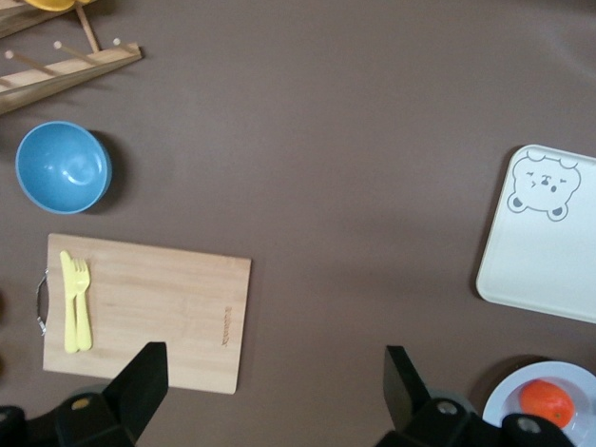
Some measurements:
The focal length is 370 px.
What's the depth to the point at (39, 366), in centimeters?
63.4 cm.
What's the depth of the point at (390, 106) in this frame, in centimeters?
58.5 cm.
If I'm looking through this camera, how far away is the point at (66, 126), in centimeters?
54.0 cm.
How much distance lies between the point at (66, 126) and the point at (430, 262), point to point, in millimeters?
605 mm.
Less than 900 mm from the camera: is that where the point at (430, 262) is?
Yes.
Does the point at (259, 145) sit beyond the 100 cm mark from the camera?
No.
